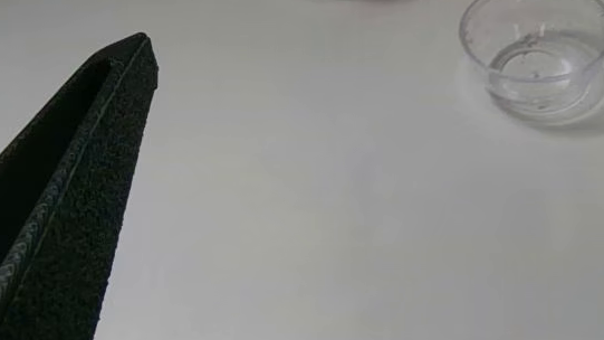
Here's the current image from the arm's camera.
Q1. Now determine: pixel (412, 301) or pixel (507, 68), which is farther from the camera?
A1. Pixel (507, 68).

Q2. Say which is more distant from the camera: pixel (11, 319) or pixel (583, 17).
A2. Pixel (583, 17).

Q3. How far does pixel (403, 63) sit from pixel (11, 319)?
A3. 391 millimeters.

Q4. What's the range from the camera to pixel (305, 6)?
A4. 509 millimeters.

